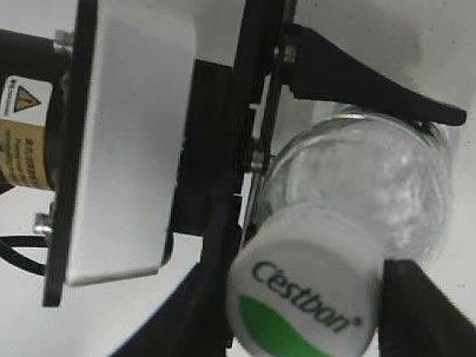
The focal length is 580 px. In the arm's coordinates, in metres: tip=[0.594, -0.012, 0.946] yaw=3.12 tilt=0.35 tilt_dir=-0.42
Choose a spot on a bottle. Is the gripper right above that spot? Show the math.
Bottle: pixel (354, 196)
Spot straight below the gripper: (306, 304)
Gap right in the image ~ -0.002 m
Gap up in the image ~ 0.007 m
Image right, in the arm's axes = (cos(yaw), sin(yaw)) = (cos(3.12), sin(3.12)) = (-1.000, 0.022)
Image up, in the arm's axes = (-sin(yaw), cos(yaw)) = (-0.022, -1.000)
Move = gap right * image right + gap up * image up = -0.002 * (-1.000, 0.022) + 0.007 * (-0.022, -1.000) = (0.002, -0.007) m
New position = tip + move = (0.594, -0.012) + (0.002, -0.007) = (0.596, -0.019) m
Length of the move = sqrt(0.002**2 + (-0.007)**2) = 0.007 m
Lined up (within 0.02 m)? 0.007 < 0.02, so yes
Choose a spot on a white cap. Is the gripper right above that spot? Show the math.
White cap: pixel (304, 282)
Spot straight below the gripper: (306, 304)
Gap right in the image ~ 0.003 m
Gap up in the image ~ 0.010 m
Image right, in the arm's axes = (cos(yaw), sin(yaw)) = (cos(3.12), sin(3.12)) = (-1.000, 0.022)
Image up, in the arm's axes = (-sin(yaw), cos(yaw)) = (-0.022, -1.000)
Move = gap right * image right + gap up * image up = 0.003 * (-1.000, 0.022) + 0.010 * (-0.022, -1.000) = (-0.003, -0.010) m
New position = tip + move = (0.594, -0.012) + (-0.003, -0.010) = (0.591, -0.022) m
Length of the move = sqrt((-0.003)**2 + (-0.010)**2) = 0.010 m
Lined up (within 0.02 m)? 0.010 < 0.02, so yes
